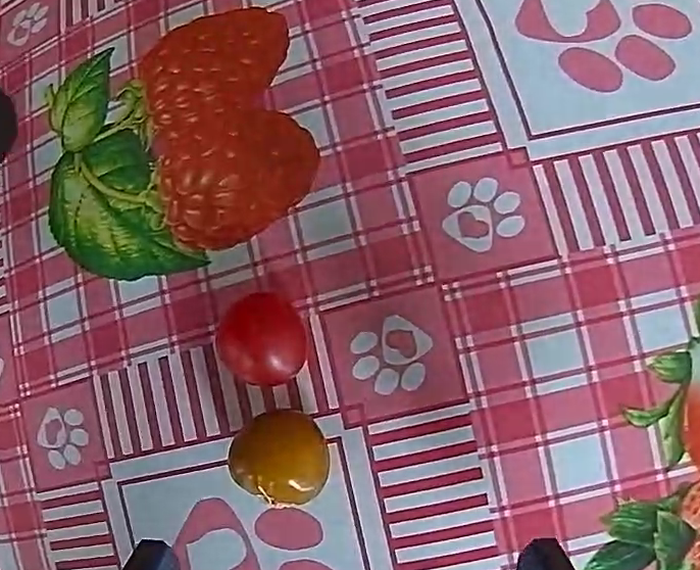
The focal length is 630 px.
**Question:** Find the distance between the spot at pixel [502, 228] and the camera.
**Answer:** Close to 14.7 cm.

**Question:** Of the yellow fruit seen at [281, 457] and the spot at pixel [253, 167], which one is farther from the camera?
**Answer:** Probably the spot at pixel [253, 167].

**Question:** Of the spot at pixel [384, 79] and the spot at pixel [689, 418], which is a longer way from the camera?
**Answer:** That would be the spot at pixel [384, 79].

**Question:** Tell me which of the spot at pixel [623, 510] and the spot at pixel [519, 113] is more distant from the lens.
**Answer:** The spot at pixel [519, 113] is further.

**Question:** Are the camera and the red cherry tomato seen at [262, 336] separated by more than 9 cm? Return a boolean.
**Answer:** true

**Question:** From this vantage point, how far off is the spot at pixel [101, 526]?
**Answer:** Looks like 15.7 cm.

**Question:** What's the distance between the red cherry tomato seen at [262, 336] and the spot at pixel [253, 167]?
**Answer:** I get 5.1 cm.

